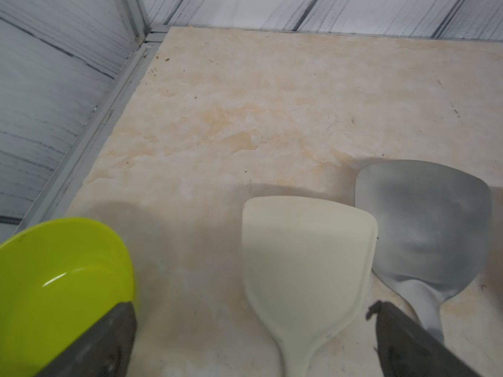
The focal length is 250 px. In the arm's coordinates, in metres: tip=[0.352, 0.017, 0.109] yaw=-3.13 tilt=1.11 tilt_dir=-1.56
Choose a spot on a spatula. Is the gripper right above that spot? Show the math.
Spatula: at (307, 238)
Where the gripper would land: (247, 335)
Gap right in the picture ≈ 0.043 m
Gap up in the picture ≈ 0.050 m
Picture right, in the arm's axes = (cos(yaw), sin(yaw)) = (cos(-3.13), sin(-3.13)) = (-1.000, -0.012)
Picture up, in the arm's axes = (-sin(yaw), cos(yaw)) = (0.012, -1.000)
Move = gap right × picture right + gap up × picture up = 0.043 × (-1.000, -0.012) + 0.050 × (0.012, -1.000) = (-0.042, -0.051) m
New position = tip + move = (0.352, 0.017) + (-0.042, -0.051) = (0.310, -0.034) m
Length of the move = √((-0.042)² + (-0.051)²) = 0.066 m
Lined up (within 0.02 m)? 0.066 ≥ 0.02, so no
